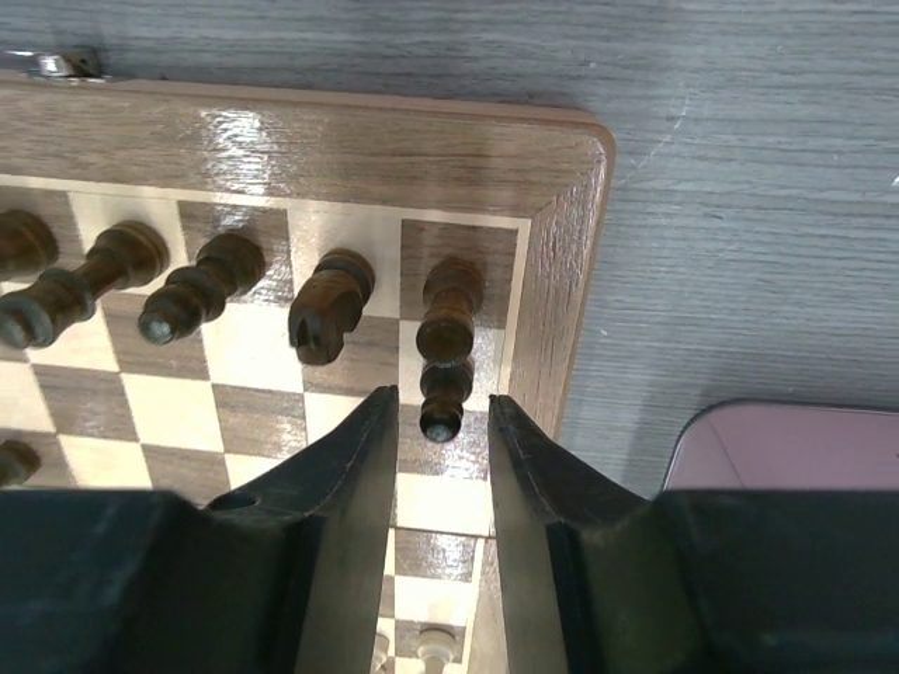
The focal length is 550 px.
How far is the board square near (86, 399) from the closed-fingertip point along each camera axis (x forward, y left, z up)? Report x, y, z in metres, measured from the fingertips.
(0.035, 0.121, -0.003)
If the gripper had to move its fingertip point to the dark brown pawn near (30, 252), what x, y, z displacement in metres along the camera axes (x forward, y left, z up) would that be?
(-0.001, 0.112, 0.041)
